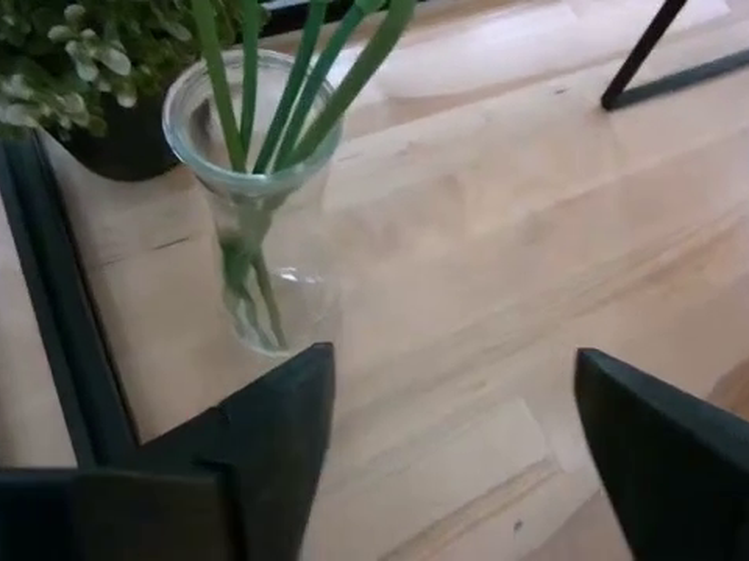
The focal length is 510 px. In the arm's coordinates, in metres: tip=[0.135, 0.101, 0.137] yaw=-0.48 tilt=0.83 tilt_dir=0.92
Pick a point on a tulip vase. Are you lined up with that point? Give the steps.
Tulip vase: at (253, 203)
Where the gripper would land if lowered straight down: (382, 462)
Error right in the image ≈ -0.053 m
Error up in the image ≈ 0.051 m
Image right, in the arm's axes = (cos(yaw), sin(yaw)) = (cos(-0.48), sin(-0.48)) = (0.887, -0.462)
Image up, in the arm's axes = (-sin(yaw), cos(yaw)) = (0.462, 0.887)
Move = error right × image right + error up × image up = -0.053 × (0.887, -0.462) + 0.051 × (0.462, 0.887) = (-0.023, 0.070) m
Goal = tip + move = (0.135, 0.101) + (-0.023, 0.070) = (0.112, 0.171) m
Length of the move = √((-0.023)² + 0.070²) = 0.074 m
Lined up (within 0.02 m)? 0.074 ≥ 0.02, so no
